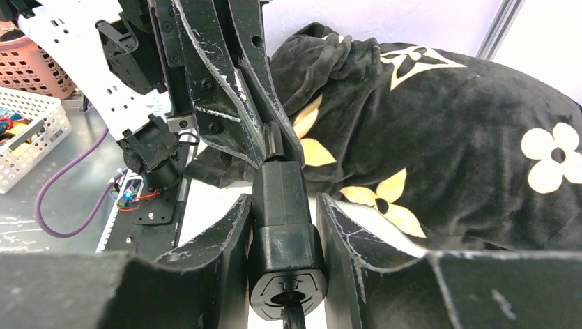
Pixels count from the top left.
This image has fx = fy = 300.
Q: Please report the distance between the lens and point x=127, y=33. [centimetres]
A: The camera sees point x=127, y=33 at a depth of 29.3 cm.
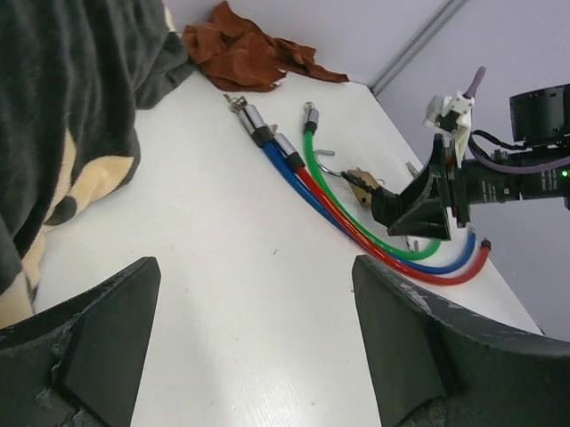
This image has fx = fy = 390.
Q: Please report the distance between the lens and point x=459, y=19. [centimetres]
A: The camera sees point x=459, y=19 at a depth of 85.0 cm.
